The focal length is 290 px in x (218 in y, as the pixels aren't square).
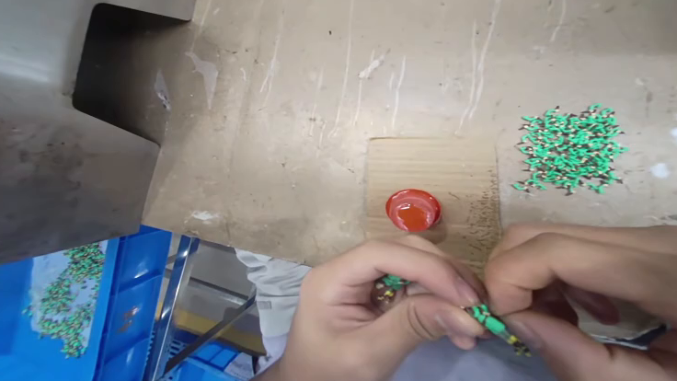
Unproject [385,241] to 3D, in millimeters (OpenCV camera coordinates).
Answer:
(21, 29, 132)

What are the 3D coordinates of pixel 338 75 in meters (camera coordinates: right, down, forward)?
(0.000, -0.122, 0.216)

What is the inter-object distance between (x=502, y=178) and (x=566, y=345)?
0.13 m

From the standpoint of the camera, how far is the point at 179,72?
0.26 m

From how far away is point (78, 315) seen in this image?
0.74 metres

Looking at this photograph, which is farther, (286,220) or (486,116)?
(286,220)

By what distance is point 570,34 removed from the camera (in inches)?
6.62

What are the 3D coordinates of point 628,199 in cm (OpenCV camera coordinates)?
(17.8, 0.6, 17.9)

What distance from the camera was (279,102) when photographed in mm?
234

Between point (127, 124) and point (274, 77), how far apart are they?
0.586 ft

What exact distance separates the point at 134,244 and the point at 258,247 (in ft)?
1.27

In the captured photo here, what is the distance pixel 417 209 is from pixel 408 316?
0.244 ft

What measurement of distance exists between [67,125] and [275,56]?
0.17 meters

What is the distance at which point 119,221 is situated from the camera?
0.28m

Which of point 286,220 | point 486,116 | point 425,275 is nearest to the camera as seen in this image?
point 425,275

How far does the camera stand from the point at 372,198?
22.1 centimetres

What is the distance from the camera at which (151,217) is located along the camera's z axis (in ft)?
0.97

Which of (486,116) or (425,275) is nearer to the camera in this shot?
(425,275)

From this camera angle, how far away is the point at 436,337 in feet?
0.44

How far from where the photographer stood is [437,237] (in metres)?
0.20

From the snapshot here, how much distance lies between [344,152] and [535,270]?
15.8 centimetres

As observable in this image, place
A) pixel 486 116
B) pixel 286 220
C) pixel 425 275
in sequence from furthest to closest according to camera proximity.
pixel 286 220, pixel 486 116, pixel 425 275

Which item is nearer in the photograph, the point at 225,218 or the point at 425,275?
the point at 425,275
